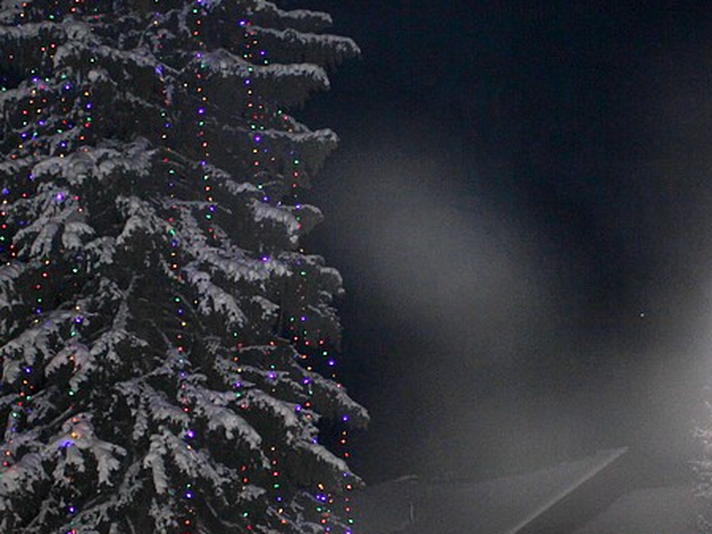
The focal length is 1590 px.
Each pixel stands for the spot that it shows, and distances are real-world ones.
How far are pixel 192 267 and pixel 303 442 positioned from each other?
3700mm

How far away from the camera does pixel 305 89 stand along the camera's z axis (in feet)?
97.1

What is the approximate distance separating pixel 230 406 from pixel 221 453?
0.85 meters

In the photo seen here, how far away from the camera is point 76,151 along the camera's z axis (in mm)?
27276

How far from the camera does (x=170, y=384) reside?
2755cm

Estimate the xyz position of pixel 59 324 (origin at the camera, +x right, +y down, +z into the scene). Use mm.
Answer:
(-5057, 976, 27016)

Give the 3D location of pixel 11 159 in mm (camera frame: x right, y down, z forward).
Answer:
(-6081, -1900, 28087)

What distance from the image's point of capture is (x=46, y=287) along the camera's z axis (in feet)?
90.4

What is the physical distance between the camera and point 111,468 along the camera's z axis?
1015 inches

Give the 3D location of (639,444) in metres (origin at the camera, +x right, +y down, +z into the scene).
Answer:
(10.51, 6.58, 58.58)

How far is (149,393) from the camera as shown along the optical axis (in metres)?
26.7

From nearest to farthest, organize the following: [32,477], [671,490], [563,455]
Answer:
1. [32,477]
2. [671,490]
3. [563,455]

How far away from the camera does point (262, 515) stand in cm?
2816

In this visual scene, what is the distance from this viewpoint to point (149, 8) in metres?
29.0

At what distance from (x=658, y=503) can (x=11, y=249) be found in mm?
29763

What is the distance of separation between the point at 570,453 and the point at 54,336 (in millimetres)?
54418

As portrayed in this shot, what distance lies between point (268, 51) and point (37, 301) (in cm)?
656

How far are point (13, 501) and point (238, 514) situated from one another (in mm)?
4133

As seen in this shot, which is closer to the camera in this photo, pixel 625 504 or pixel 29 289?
pixel 29 289

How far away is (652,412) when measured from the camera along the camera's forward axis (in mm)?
68712

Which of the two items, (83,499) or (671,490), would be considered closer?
(83,499)

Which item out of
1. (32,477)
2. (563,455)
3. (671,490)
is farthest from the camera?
(563,455)
